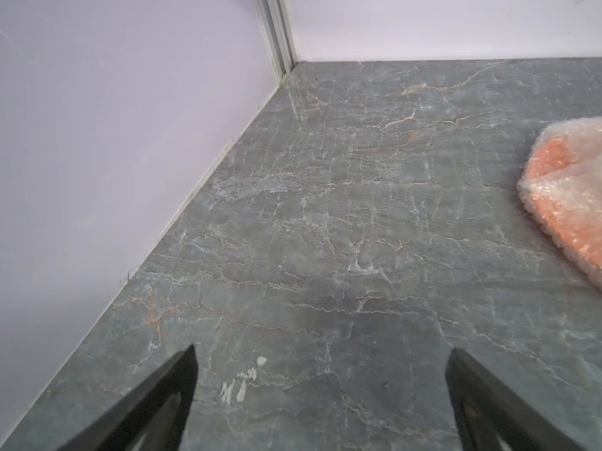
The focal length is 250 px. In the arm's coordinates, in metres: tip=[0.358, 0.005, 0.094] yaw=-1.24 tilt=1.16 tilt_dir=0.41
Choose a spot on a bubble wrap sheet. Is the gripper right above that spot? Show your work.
Bubble wrap sheet: at (595, 183)
Where the gripper would land: (336, 396)
Gap right in the picture ≈ 0.218 m
Gap up in the picture ≈ 0.126 m
Picture right, in the arm's axes = (cos(yaw), sin(yaw)) = (cos(-1.24), sin(-1.24)) = (0.325, -0.946)
Picture up, in the arm's axes = (-sin(yaw), cos(yaw)) = (0.946, 0.325)
Move = gap right · picture right + gap up · picture up = 0.218 · (0.325, -0.946) + 0.126 · (0.946, 0.325) = (0.190, -0.165) m
New position = tip + move = (0.358, 0.005) + (0.190, -0.165) = (0.548, -0.160) m
Distance to move = √(0.190² + (-0.165)²) = 0.252 m
Lined up (within 0.02 m)? 0.252 ≥ 0.02, so no
